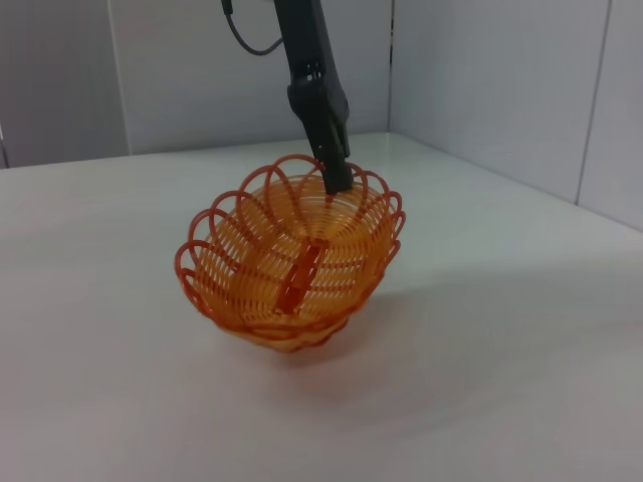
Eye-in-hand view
1. Of the two, the spot at <592, 200> and the spot at <238, 432>, which is closest to the camera?
spot at <238, 432>
2. basket visible?
Yes.
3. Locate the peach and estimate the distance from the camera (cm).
Not found.
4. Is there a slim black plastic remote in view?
No.
5. Based on this photo, what's the distance between the spot at <376, 106> and the spot at <469, 185> (cm)? Number only.
28.6
